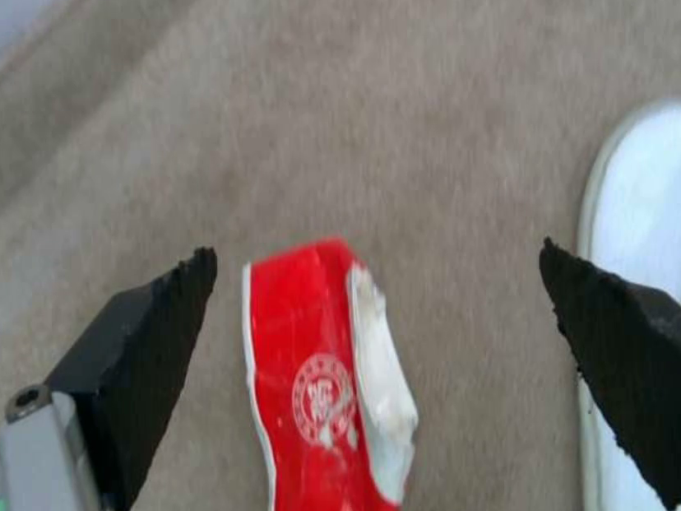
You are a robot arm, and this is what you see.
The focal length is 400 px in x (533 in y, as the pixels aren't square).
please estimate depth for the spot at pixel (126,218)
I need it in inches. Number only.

13.7

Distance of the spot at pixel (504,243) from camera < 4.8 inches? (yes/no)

no

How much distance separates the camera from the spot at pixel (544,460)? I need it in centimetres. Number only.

22.6

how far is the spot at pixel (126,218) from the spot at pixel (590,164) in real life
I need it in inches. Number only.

14.6

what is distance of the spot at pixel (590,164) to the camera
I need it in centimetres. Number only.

28.6

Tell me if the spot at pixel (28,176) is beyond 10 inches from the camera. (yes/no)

yes

